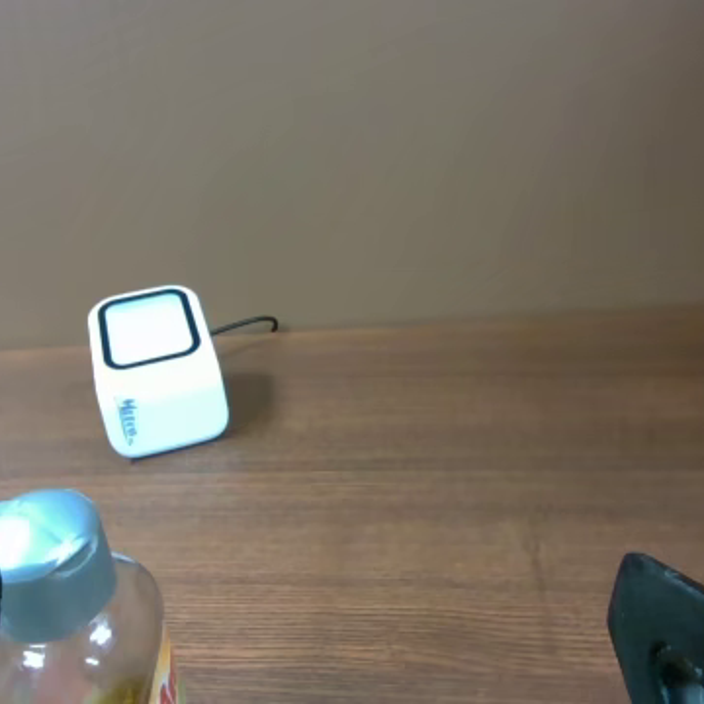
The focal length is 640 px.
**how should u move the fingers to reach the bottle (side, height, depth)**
left: 5.5 centimetres, down: 6.0 centimetres, forward: 3.9 centimetres

